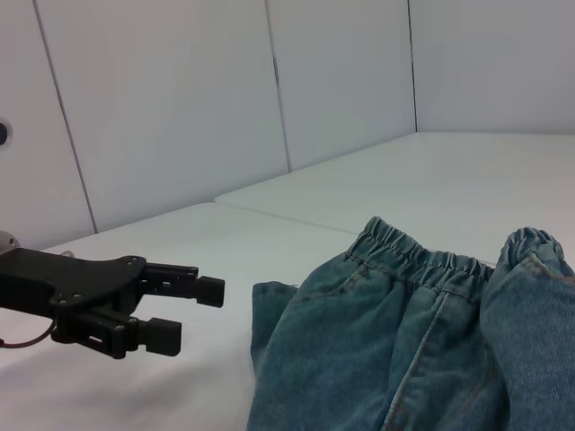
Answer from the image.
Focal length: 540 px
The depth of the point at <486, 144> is 107.8 cm.
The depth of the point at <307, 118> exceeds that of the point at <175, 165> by 15.6 cm.
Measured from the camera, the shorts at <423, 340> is 33.9 cm away.
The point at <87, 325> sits 35.1 cm from the camera.
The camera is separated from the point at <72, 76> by 81.0 cm.
